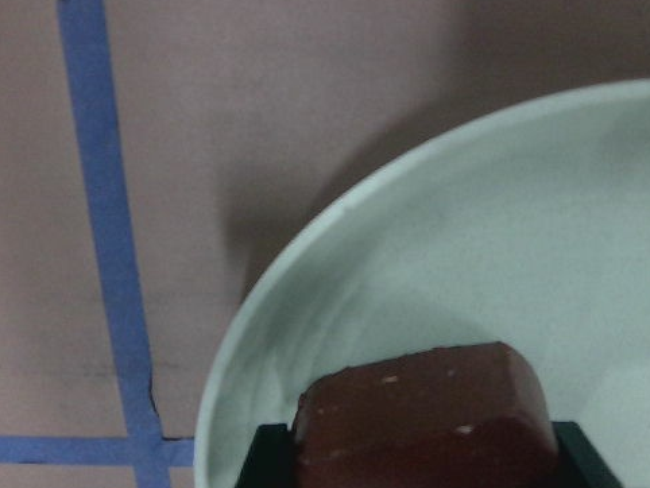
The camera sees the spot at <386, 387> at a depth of 6 in.
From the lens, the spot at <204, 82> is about 6 in away.
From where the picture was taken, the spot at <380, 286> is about 6 in away.
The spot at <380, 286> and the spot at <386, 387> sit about 1 in from each other.
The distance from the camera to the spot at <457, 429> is 5 in.
